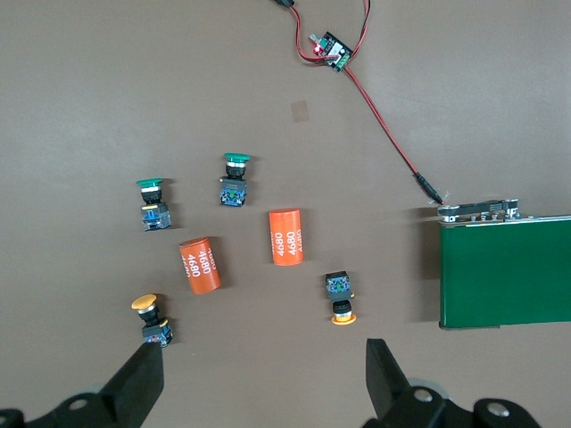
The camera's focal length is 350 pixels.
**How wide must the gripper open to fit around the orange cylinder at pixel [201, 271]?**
4.4 cm

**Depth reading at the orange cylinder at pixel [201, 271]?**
52.2 cm

